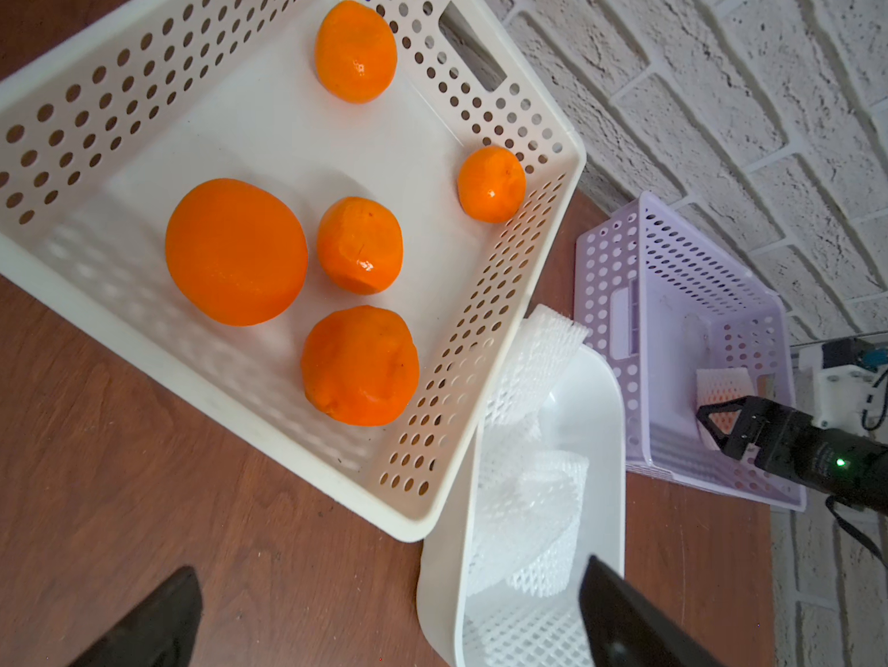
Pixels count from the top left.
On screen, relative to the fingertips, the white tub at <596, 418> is higher.
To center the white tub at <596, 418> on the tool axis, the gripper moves 18.1 centimeters to the right and 11.4 centimeters down.
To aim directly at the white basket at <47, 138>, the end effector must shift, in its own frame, up.
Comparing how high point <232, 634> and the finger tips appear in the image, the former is lower.
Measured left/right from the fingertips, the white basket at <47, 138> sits 15.5 centimeters to the left.
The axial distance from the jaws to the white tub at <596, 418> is 22.2 centimeters.
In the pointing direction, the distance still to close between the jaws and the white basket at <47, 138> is 13.4 centimeters.
